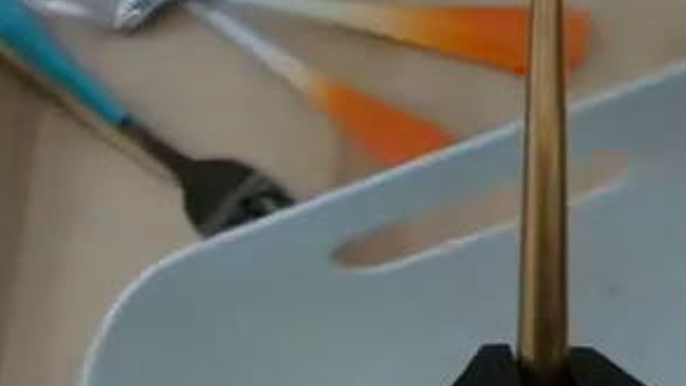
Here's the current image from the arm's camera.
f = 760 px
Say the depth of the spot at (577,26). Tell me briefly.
20.7 cm.
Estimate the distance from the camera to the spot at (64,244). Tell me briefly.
Maybe 25.6 cm.
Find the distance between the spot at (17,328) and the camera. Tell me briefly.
Depth: 25.3 cm.
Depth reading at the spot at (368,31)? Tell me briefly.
I'd estimate 23.5 cm.
